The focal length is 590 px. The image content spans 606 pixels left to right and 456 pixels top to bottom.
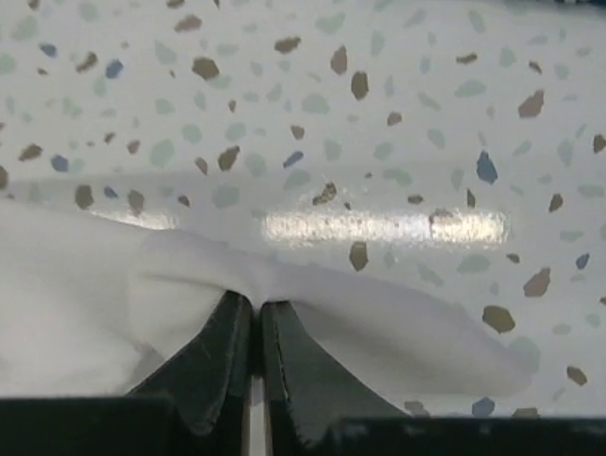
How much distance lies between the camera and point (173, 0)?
0.434 m

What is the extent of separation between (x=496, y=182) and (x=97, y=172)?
280 mm

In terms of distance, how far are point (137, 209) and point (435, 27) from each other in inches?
9.71

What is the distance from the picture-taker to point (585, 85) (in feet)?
1.321

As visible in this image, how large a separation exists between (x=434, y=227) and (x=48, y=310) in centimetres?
27.0

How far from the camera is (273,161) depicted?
1.352 ft

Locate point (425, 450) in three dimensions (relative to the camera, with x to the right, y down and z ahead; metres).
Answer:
(0.007, 0.012, 0.033)

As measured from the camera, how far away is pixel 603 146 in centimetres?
39.7

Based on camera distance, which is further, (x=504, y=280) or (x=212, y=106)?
(x=212, y=106)

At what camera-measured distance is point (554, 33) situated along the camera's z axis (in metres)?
0.409

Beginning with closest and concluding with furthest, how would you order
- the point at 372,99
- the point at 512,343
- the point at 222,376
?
the point at 222,376 < the point at 512,343 < the point at 372,99

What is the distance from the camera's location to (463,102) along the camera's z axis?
0.407 m

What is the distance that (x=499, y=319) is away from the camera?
38.8 cm

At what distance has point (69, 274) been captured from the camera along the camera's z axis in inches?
15.39

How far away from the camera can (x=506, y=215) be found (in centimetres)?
39.6

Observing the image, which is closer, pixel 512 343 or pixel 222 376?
pixel 222 376

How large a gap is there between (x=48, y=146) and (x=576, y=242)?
14.82 inches

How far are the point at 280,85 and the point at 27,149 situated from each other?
196 millimetres

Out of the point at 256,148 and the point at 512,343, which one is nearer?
the point at 512,343

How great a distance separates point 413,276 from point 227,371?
31.8cm

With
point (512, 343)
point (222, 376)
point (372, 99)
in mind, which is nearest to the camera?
point (222, 376)

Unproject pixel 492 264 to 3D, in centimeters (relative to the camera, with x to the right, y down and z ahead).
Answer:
(12.3, 2.4, 39.2)

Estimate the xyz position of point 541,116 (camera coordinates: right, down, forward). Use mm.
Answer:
(159, -74, 402)
